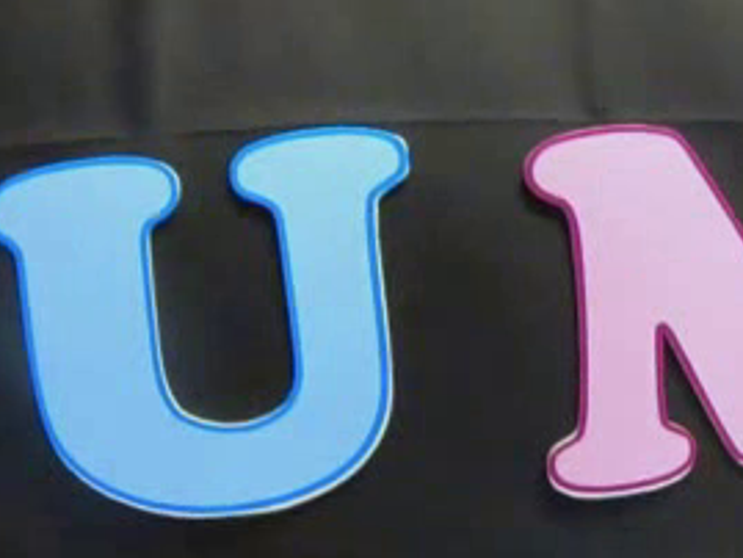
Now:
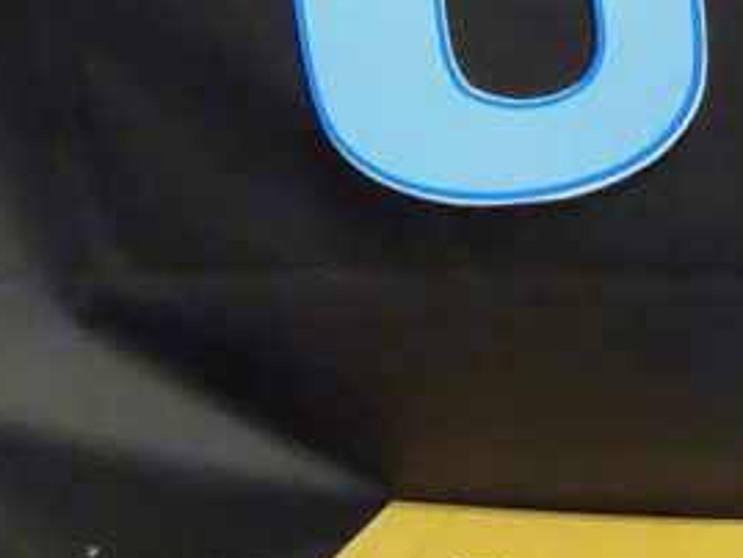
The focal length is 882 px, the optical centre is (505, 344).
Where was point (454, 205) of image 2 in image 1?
[172, 517]
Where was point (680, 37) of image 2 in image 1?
[369, 367]
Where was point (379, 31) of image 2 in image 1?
[100, 355]
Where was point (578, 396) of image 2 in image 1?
out of view
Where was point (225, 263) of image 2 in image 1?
out of view
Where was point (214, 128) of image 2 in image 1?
out of view
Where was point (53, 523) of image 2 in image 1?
out of view
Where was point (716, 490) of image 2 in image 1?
out of view
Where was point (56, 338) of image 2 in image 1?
out of view
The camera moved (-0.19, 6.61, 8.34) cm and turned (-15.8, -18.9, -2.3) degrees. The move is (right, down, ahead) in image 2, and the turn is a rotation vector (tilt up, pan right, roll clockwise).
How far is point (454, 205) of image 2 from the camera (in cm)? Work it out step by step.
Same point in image 1: (172, 517)
Lens distortion: too large to triangulate
Depth by eye: about 64.4 cm
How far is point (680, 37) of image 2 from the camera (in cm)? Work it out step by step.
Same point in image 1: (369, 367)
Lens distortion: too large to triangulate
Depth by eye: about 55.1 cm
